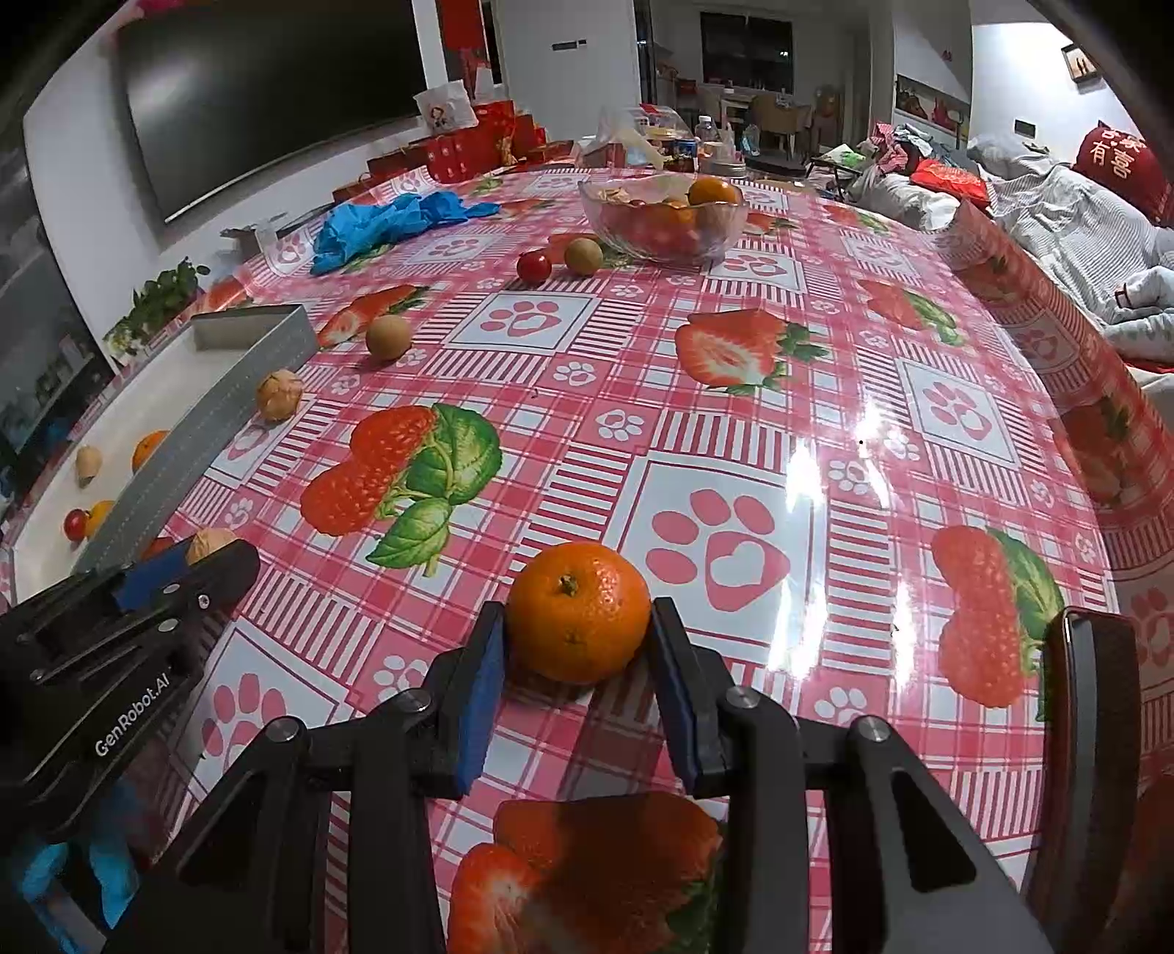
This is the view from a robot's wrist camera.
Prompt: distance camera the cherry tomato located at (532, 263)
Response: 26.3 cm

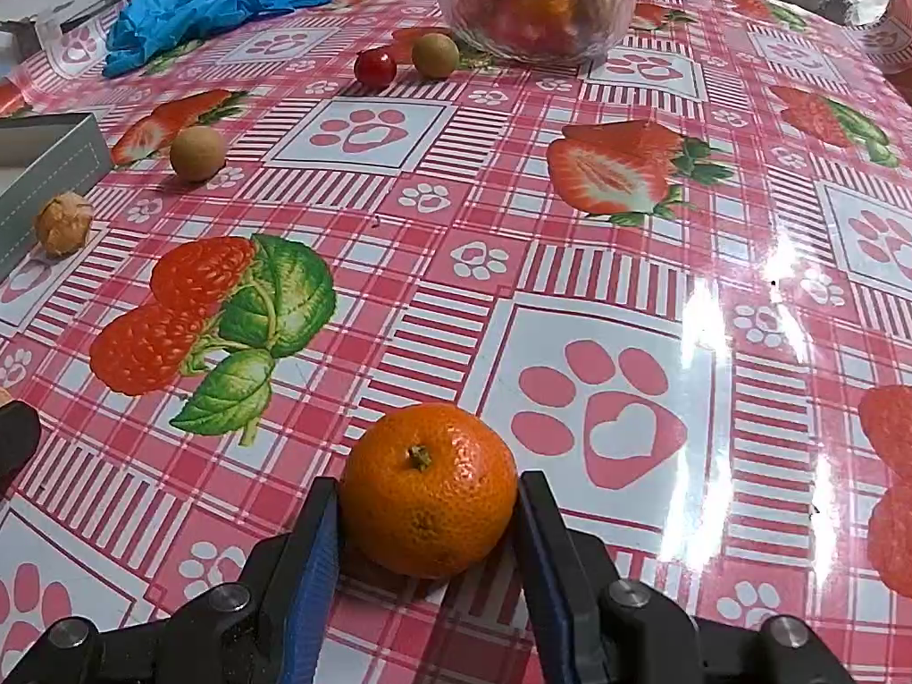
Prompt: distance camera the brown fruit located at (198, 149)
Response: 22.0 cm

